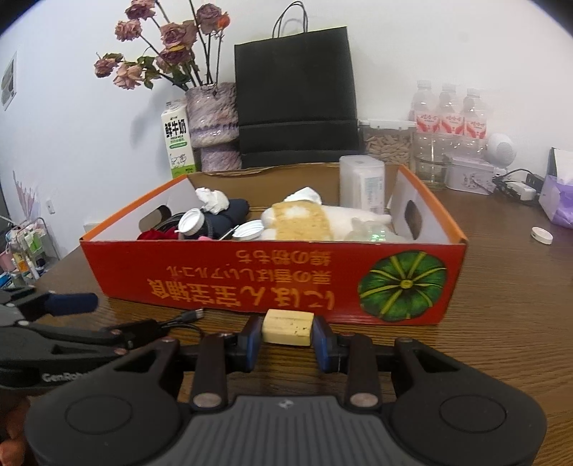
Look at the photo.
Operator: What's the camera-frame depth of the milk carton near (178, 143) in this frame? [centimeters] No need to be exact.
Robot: 61 centimetres
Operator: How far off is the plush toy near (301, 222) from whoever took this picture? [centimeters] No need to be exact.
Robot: 22 centimetres
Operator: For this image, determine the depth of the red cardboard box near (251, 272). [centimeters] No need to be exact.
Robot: 18 centimetres
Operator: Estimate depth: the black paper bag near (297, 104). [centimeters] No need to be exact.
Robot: 48 centimetres
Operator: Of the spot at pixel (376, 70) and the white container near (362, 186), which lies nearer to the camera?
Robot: the white container near (362, 186)
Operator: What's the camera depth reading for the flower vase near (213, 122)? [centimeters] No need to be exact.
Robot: 54 centimetres
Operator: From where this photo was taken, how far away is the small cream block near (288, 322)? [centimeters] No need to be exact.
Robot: 14 centimetres
